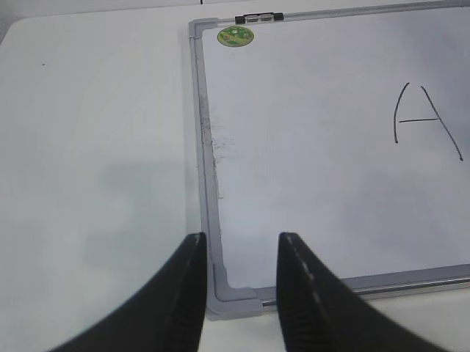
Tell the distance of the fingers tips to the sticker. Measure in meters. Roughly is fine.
0.45

